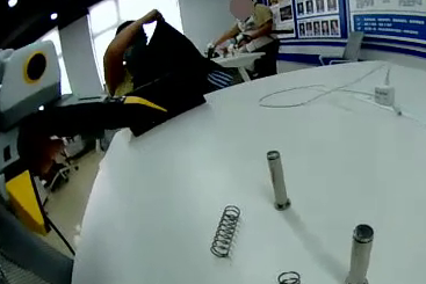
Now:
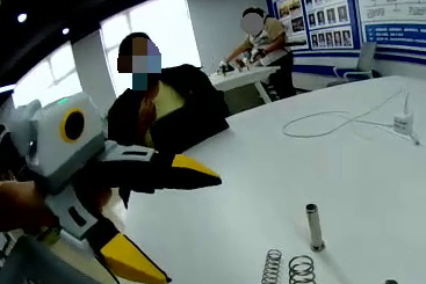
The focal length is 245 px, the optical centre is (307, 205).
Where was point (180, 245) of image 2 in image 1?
[139, 209]
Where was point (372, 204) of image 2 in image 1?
[346, 165]
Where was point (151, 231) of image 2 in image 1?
[114, 198]
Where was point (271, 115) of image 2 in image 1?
[248, 90]
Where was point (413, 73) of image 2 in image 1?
[400, 63]
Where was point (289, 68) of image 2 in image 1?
[274, 56]
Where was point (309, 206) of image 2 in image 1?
[270, 153]
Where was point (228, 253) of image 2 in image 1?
[185, 214]
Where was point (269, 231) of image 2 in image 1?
[232, 191]
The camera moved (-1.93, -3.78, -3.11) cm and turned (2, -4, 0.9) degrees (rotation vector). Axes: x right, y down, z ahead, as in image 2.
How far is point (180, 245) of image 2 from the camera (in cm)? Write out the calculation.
Match in image 1: (139, 209)
Lens distortion: too large to triangulate
Depth ≈ 30.5 cm
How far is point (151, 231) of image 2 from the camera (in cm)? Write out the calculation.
Match in image 1: (114, 198)
Lens distortion: too large to triangulate
Depth ≈ 34.0 cm
